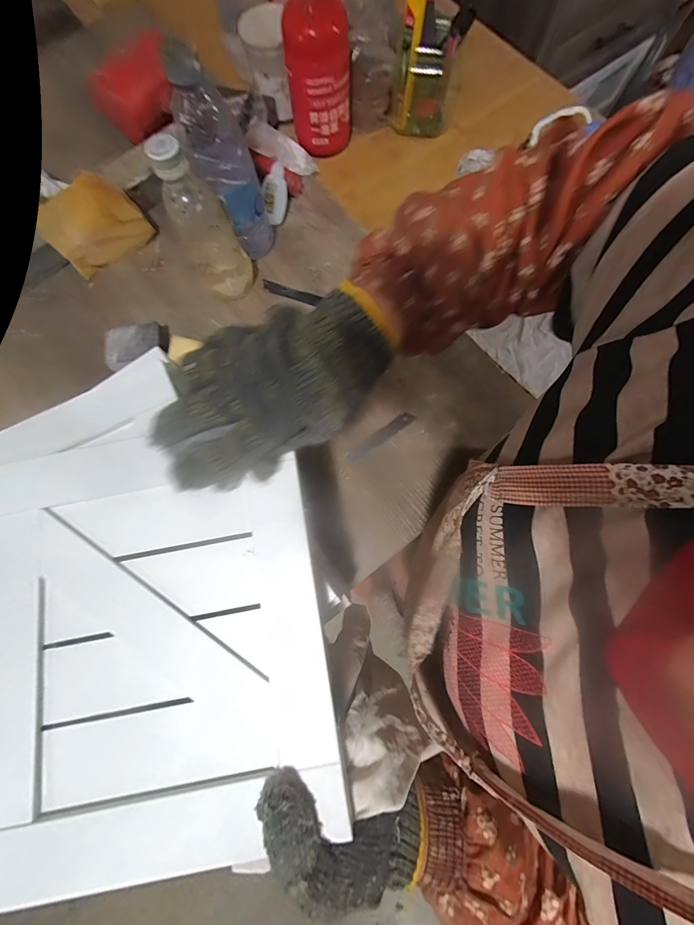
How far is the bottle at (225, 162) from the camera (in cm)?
37.4
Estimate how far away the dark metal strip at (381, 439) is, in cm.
40.0
